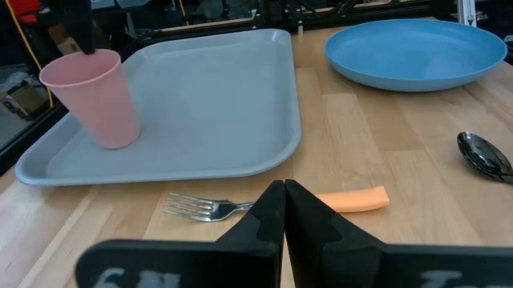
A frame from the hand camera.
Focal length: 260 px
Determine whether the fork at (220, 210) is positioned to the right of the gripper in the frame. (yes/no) no
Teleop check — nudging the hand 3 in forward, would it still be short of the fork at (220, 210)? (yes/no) yes
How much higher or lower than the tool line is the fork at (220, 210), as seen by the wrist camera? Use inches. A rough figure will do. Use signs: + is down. 3
